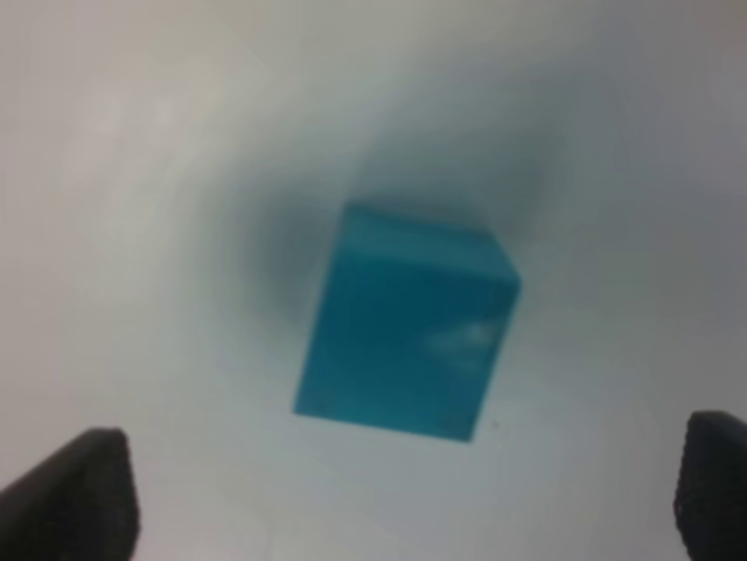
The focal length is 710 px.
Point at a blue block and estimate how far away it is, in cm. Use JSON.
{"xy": [421, 295], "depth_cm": 14.5}
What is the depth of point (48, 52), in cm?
15.4
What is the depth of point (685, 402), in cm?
18.8
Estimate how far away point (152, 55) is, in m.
0.158
